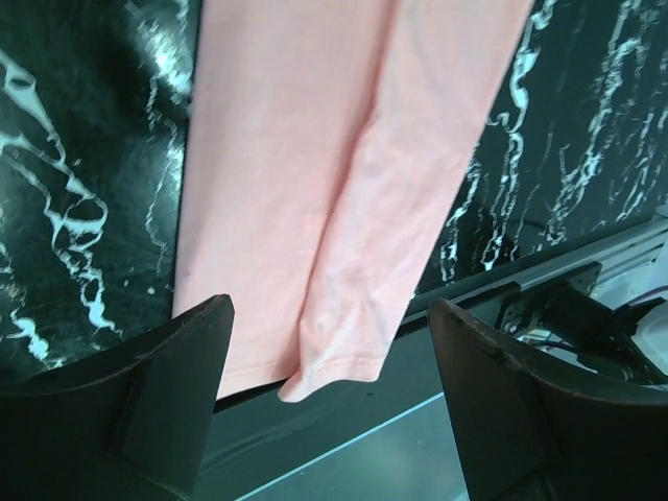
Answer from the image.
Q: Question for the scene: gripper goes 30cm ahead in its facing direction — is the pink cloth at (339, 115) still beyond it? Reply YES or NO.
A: NO.
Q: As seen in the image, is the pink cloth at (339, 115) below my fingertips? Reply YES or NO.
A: NO.
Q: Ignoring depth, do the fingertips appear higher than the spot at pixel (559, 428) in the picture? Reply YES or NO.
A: YES.
